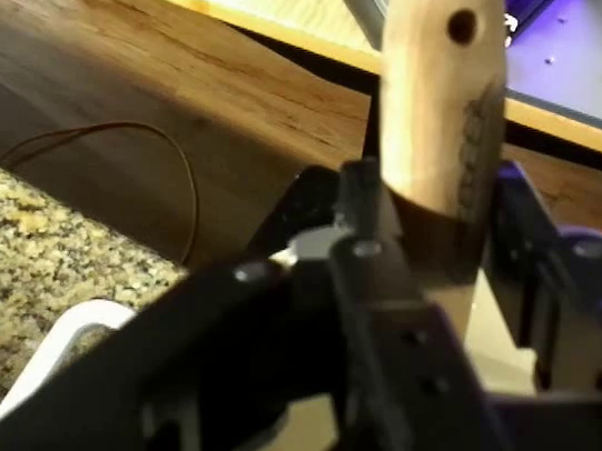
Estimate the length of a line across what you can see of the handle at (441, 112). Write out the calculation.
Physical size ≈ 2.2 cm
Edge pixels: (378, 110), (503, 115)
Size in the image = √((503 − 378)² + (115 − 110)²) = 125 px
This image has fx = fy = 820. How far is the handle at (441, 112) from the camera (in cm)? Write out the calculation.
Depth = focal length × physical size ÷ size in the image = 820 × 2.2 ÷ 125 = 14.4 cm
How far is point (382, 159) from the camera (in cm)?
15.6
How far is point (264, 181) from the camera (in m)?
1.524
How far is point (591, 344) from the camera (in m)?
0.105
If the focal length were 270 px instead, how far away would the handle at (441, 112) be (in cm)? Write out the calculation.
Depth = focal length × physical size ÷ size in the image = 270 × 2.2 ÷ 125 = 4.8 cm
